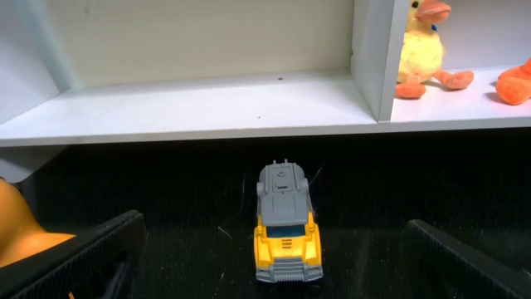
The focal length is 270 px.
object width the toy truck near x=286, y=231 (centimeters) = 5
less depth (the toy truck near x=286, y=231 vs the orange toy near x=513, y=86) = toy truck
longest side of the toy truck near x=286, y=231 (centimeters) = 11
